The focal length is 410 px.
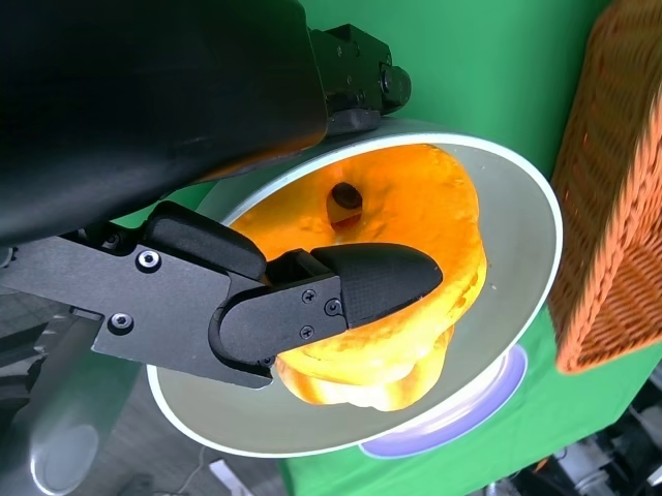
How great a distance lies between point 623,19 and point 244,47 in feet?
0.748

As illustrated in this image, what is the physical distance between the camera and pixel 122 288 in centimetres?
9.4

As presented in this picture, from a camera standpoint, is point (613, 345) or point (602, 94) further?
point (613, 345)

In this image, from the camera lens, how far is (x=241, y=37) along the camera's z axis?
0.082 meters

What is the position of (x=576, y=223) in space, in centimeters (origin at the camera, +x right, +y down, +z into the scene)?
(16.2, -1.7, 27.2)

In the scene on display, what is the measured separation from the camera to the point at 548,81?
244 mm

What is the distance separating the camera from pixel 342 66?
13.4cm

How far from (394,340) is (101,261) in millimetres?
109

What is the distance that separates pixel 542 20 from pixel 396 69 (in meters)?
0.114

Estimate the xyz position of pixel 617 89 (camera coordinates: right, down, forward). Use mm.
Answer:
(149, -85, 213)

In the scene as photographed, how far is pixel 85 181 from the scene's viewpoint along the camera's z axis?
0.206ft

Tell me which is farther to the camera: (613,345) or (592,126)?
(613,345)

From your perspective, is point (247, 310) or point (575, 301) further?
point (575, 301)

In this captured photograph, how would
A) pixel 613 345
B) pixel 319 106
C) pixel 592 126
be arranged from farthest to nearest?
pixel 613 345
pixel 592 126
pixel 319 106

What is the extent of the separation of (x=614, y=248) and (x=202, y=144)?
0.238 metres

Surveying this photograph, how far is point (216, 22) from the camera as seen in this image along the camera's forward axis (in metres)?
0.077

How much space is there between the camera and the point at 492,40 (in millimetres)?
217

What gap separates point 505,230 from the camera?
0.774 ft

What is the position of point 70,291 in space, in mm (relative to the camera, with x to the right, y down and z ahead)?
(-59, 10, 89)

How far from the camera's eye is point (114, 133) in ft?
0.209

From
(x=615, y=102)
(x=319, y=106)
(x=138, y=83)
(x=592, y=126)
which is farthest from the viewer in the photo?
(x=592, y=126)

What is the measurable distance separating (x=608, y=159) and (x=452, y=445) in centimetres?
47.6

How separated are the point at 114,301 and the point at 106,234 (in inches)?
0.63
